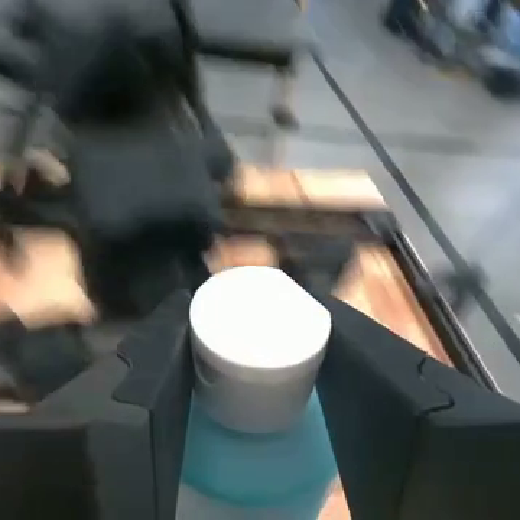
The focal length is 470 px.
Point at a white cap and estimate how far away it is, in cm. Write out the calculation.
Pixel: (257, 318)
Opposite edges: (260, 266), (260, 432)
Size in pixels = 432 - 266 = 166 px
Actual size: about 3.4 cm
Depth = focal length * actual size / size in pixels = 470 * 3.4 / 166 = 9.6 cm
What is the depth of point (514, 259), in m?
2.13
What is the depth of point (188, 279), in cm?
19.7
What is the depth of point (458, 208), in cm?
239.6
